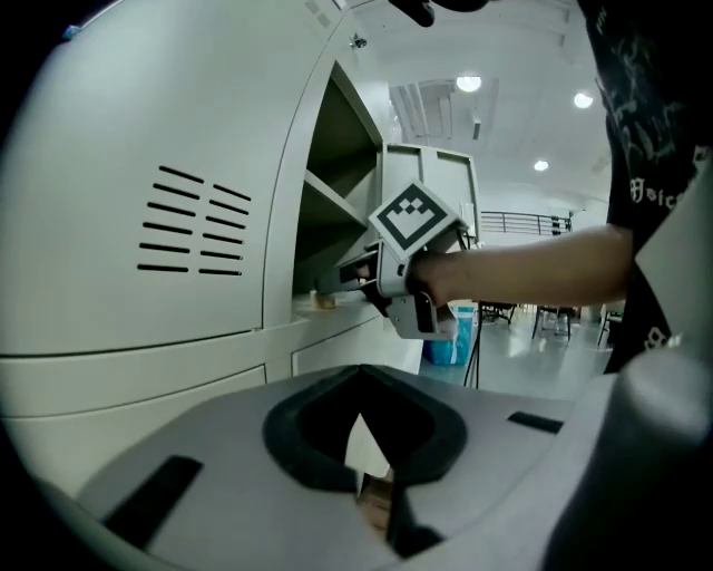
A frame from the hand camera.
Operator: Tell me the distance from the camera to the point at (491, 325). In mm, please. Number only.
Robot: 2888
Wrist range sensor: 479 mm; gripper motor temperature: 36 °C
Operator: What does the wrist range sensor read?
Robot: 479 mm
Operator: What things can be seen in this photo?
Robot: Cabinets, a hand-held gripper, a person's arm, ceiling lights, chairs, a railing
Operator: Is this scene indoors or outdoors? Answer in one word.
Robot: Indoors
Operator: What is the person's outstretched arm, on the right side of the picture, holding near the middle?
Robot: It is a hand-held gripper with a black and white square marker on it.
Operator: Find the distance between the point at (351, 243) and the camera. In mm, please. Number only.
Robot: 456
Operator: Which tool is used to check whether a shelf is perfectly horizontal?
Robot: A spirit level
Operator: distance camera the point at (223, 316)
In mm, please. Number only.
Robot: 95
Operator: Between the point at (397, 161) and the point seen at (446, 348), which is further from where the shot was taken?
Robot: point seen at (446, 348)
